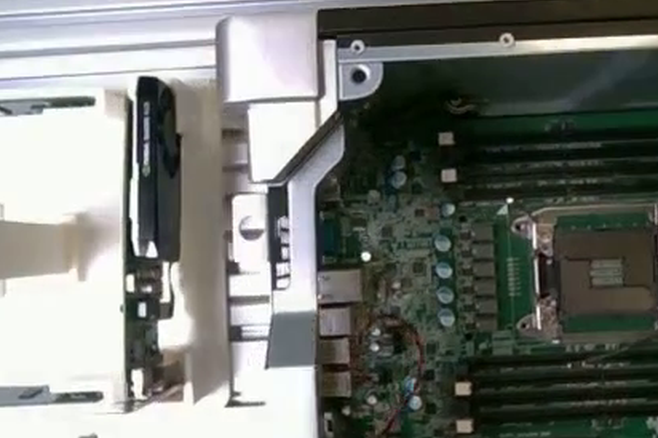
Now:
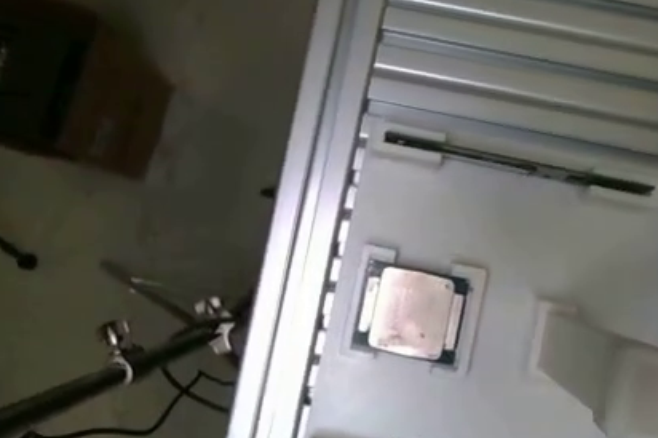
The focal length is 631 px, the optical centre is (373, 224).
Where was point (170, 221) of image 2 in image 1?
hidden
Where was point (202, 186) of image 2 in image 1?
hidden
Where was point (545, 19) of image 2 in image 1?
out of view
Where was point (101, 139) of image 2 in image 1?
out of view
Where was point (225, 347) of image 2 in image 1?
hidden
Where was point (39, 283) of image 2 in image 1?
out of view
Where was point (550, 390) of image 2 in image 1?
[76, 291]
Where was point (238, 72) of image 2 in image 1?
hidden
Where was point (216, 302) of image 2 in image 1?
hidden
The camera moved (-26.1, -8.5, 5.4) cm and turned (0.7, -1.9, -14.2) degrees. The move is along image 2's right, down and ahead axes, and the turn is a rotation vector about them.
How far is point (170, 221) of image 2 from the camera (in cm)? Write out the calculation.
Same point in image 1: hidden, so can't triangulate
Estimated depth ≈ 120.7 cm
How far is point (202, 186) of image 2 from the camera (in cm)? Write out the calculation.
Same point in image 1: hidden, so can't triangulate
Estimated depth ≈ 120.5 cm
